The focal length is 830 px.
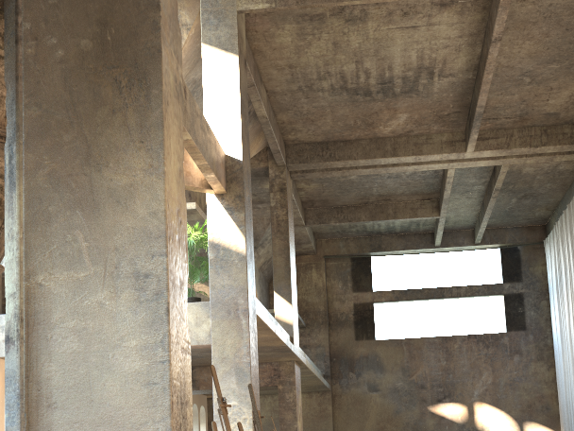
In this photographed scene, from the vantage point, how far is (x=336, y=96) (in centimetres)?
1911

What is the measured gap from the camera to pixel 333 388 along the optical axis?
2907 cm

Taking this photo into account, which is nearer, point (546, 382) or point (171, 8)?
point (171, 8)

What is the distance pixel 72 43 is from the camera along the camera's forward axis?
6848 mm

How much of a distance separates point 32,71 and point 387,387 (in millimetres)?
23769

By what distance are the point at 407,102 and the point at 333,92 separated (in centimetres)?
182

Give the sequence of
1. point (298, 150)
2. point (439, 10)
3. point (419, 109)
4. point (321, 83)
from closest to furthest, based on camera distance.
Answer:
point (439, 10)
point (321, 83)
point (419, 109)
point (298, 150)

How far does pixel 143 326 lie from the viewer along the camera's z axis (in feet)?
20.1

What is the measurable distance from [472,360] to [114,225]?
24174 millimetres

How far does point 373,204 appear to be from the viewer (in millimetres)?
26576

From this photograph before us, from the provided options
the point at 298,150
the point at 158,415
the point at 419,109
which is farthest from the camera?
the point at 298,150

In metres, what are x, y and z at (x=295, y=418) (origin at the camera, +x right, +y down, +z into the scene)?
(0.19, 4.86, 19.66)

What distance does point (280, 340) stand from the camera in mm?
16841

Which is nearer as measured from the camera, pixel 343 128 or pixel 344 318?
pixel 343 128

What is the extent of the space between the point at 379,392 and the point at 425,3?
16600 millimetres

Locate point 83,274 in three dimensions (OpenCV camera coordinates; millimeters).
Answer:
(-1506, 447, 6307)

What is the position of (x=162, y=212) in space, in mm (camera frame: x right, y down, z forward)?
(-920, -12, 6368)

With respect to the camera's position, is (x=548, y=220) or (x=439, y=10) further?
(x=548, y=220)

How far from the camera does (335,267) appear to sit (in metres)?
30.3

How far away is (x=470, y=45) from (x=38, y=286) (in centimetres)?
1264

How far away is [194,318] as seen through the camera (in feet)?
44.6

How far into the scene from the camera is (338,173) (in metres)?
22.2

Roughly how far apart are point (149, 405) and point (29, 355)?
3.21 feet
